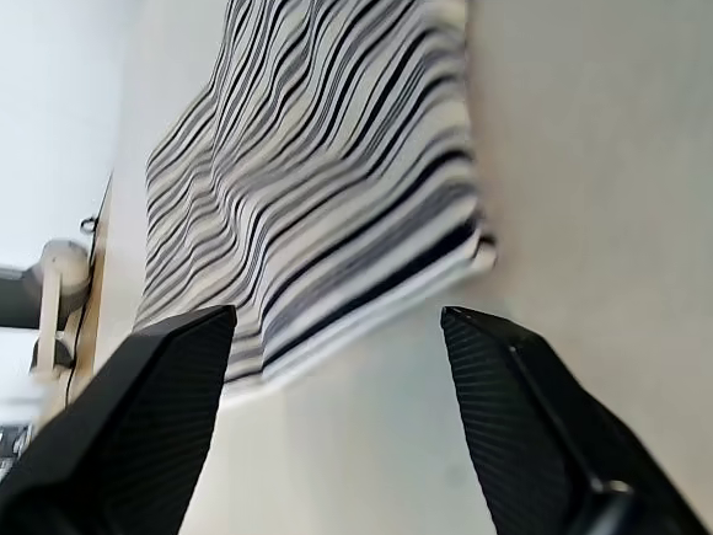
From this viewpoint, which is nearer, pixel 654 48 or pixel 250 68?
pixel 654 48

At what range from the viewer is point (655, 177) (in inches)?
3.65

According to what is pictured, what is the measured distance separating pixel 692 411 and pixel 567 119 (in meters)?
0.079

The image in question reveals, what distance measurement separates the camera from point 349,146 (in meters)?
0.156

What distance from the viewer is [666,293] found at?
86mm

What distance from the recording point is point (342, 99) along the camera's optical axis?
166 mm

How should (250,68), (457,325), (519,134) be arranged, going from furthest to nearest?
(250,68) > (519,134) > (457,325)

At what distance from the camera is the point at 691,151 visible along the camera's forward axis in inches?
3.51

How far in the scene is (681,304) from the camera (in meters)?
0.084

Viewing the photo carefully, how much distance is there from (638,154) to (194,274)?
0.806 feet

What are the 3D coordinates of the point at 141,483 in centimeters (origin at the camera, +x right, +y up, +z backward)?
(-3.5, -3.5, -5.7)

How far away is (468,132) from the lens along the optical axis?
12.5 centimetres

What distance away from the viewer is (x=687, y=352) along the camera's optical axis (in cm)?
8.2

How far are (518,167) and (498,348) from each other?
0.067 m

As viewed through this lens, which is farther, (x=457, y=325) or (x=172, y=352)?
(x=457, y=325)

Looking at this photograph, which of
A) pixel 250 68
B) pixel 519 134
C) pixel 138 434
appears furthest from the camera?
pixel 250 68

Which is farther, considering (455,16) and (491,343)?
(455,16)

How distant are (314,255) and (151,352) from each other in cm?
9.2

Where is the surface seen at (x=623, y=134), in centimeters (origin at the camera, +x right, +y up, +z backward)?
(6.8, 3.4, -10.0)

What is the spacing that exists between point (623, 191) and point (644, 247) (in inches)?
0.61

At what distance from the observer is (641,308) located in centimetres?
8.9

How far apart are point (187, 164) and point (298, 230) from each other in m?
0.208

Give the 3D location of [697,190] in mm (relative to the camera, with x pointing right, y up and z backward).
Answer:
(77, 17, -87)
